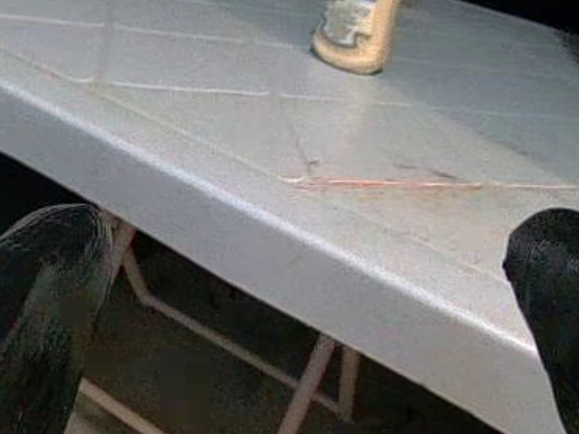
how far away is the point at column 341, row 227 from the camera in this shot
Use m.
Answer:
0.270 m
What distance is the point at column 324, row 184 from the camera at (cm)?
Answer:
30.2 cm
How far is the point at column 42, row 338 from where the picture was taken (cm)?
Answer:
7.3 cm
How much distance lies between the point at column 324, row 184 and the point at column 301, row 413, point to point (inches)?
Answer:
22.6 in
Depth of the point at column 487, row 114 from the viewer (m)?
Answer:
0.458 m
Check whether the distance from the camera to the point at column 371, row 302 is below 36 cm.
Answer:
Yes
